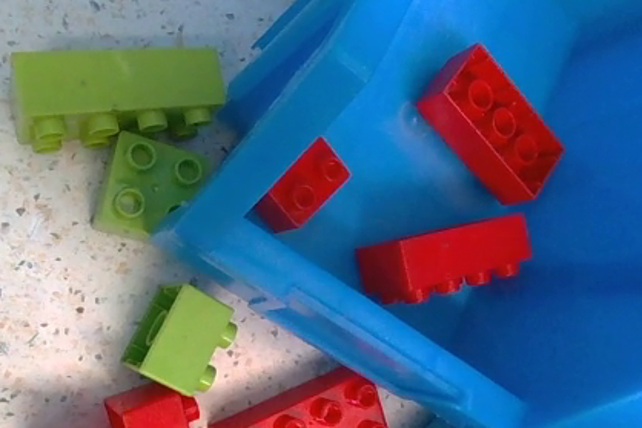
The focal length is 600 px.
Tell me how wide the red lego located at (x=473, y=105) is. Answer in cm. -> 3.7
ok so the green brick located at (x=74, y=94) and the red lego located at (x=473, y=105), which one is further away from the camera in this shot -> red lego
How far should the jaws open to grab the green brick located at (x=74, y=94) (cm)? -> 2.4
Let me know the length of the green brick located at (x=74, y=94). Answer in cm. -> 6.4
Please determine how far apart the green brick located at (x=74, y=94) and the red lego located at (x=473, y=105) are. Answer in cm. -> 15.9
